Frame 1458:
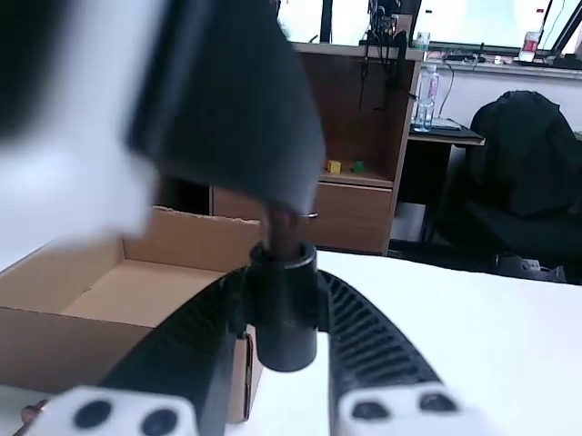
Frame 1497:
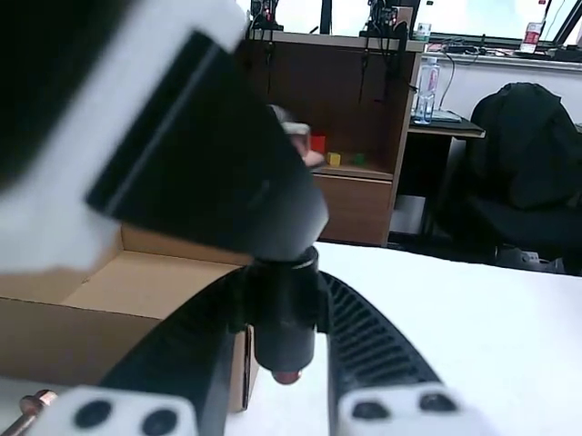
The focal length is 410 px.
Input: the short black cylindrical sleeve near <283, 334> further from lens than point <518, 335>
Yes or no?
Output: No.
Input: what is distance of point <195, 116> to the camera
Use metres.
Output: Estimated at 0.063 meters.
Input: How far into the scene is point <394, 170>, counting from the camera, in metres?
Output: 1.129 meters.
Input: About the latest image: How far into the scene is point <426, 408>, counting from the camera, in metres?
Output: Its depth is about 0.075 meters.
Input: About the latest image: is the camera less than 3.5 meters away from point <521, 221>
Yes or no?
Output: Yes.
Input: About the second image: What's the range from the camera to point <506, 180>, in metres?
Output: 1.660 meters from the camera.
